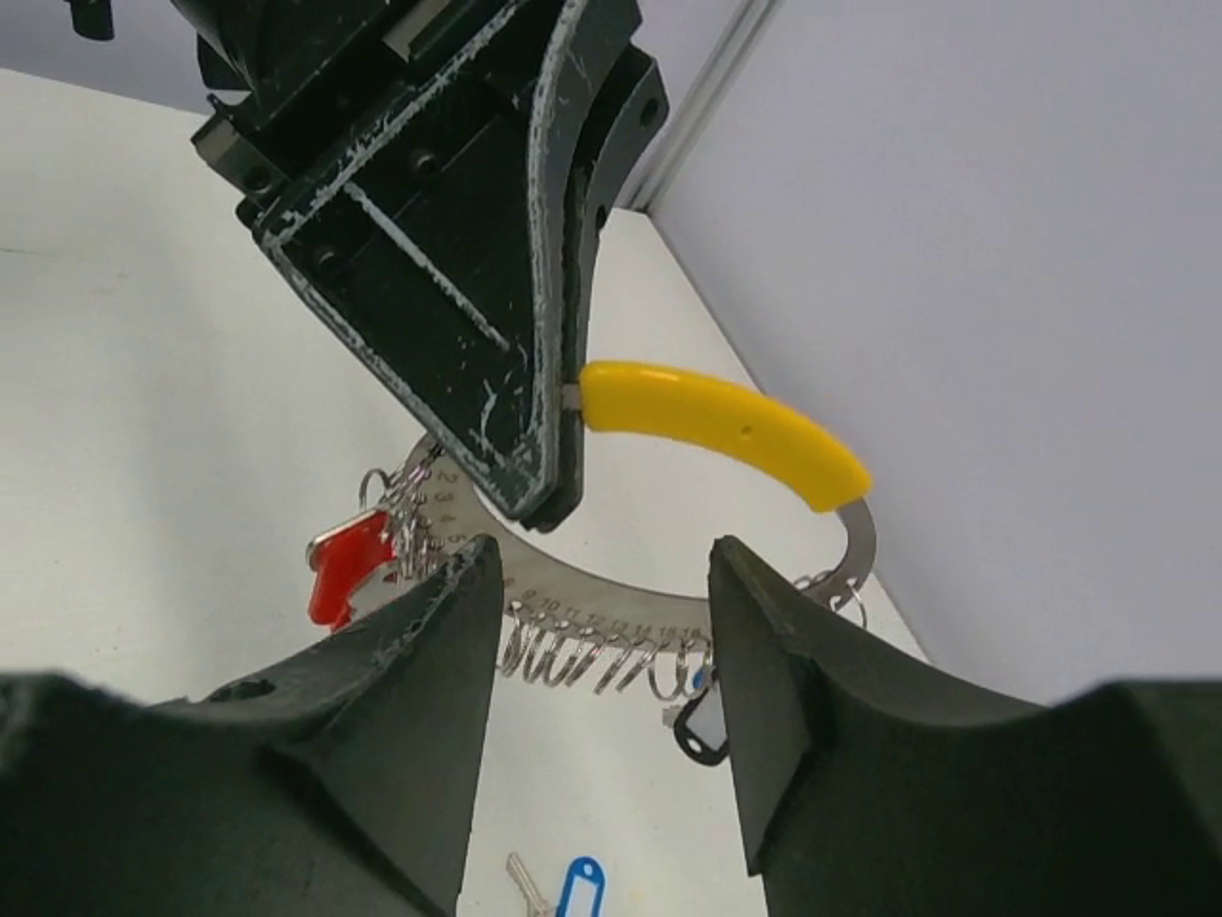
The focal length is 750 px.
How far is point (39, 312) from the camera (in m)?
0.446
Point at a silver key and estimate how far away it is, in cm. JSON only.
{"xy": [524, 877], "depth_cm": 38.1}
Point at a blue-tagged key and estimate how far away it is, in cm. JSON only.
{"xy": [587, 879], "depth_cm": 39.4}
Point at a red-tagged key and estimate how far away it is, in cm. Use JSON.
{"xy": [346, 553], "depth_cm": 19.0}
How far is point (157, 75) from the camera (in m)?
0.651
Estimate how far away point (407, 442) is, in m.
0.523
